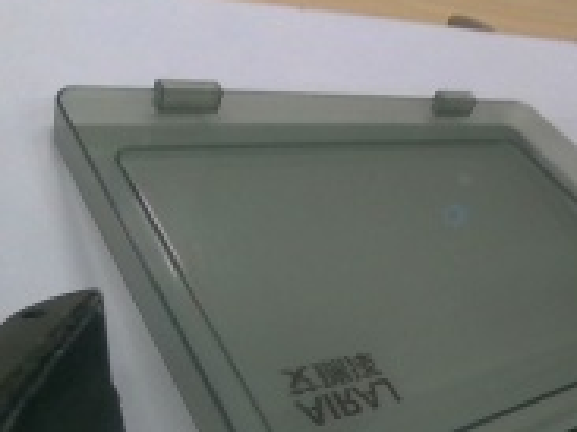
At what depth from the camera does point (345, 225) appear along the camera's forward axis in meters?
0.213

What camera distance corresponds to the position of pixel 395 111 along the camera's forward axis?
0.270 metres

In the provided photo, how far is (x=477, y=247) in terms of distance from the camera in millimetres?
233

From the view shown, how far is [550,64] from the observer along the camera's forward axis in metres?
0.368

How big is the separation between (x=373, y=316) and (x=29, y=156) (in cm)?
10.1

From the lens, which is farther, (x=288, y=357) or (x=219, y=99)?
(x=219, y=99)

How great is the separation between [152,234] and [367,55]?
0.150 metres

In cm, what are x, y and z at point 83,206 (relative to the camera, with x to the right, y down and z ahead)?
(-5.2, -0.2, 17.8)

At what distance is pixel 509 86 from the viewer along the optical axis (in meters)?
0.328

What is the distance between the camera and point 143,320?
6.36 inches

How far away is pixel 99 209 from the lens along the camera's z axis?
175 millimetres

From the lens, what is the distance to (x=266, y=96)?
0.241 m

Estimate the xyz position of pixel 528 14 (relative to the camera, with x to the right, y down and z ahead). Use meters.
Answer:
(0.161, -0.134, 0.464)

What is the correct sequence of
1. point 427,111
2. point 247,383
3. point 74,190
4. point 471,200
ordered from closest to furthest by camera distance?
point 247,383 → point 74,190 → point 471,200 → point 427,111

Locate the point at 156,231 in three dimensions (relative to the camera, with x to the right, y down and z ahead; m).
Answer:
(-0.034, 0.004, 0.178)

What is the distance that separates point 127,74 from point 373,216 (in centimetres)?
8.9

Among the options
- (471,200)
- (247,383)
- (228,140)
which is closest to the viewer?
(247,383)

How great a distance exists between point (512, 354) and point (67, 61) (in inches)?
6.30

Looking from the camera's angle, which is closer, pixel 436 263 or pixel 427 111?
pixel 436 263

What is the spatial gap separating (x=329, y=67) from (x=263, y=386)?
15.0cm

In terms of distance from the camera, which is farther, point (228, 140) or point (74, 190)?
point (228, 140)

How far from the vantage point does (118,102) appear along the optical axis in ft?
0.663

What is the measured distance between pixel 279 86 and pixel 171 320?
11.6cm
